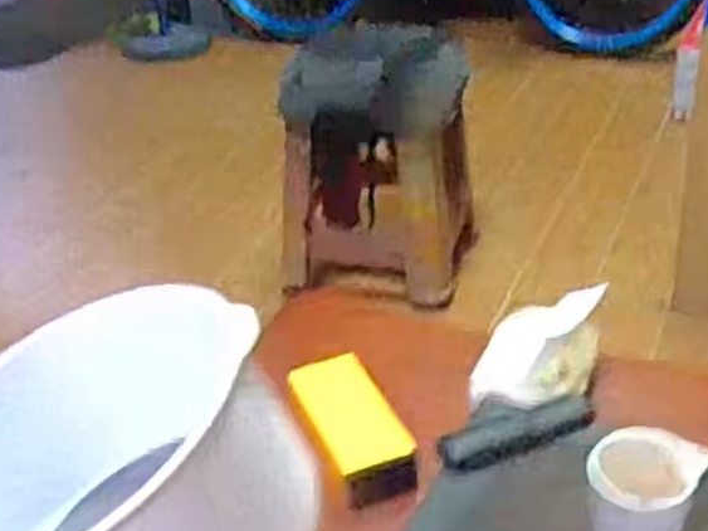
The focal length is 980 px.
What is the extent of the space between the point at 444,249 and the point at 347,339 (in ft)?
1.647

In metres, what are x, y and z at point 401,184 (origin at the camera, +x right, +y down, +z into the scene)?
(0.093, -0.157, 1.900)

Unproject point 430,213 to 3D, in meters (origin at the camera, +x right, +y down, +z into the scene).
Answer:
(0.148, -0.101, 1.896)

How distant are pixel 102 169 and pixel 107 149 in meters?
0.157

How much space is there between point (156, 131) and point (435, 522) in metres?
2.144

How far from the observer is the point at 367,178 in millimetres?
1925

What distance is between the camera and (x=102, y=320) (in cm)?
36.3

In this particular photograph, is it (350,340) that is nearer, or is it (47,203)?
(350,340)

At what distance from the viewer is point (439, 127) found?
1861 mm

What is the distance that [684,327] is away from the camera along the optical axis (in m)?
1.716

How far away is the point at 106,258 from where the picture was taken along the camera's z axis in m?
2.223

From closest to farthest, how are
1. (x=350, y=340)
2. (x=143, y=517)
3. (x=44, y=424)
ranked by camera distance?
(x=143, y=517), (x=44, y=424), (x=350, y=340)

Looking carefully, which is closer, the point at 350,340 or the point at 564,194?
the point at 350,340

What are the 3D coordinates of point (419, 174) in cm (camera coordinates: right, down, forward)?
(12.5, -17.4, 187.6)

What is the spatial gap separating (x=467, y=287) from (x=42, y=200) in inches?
42.65

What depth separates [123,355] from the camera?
1.156 feet

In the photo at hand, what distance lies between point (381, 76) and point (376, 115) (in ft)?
0.243

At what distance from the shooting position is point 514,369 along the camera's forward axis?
90.3cm

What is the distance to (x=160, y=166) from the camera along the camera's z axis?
2.459 m

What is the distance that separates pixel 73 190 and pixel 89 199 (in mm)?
77

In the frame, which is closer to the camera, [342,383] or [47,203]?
[342,383]

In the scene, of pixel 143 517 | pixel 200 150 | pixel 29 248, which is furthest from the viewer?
pixel 200 150

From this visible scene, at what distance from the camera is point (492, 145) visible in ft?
8.251
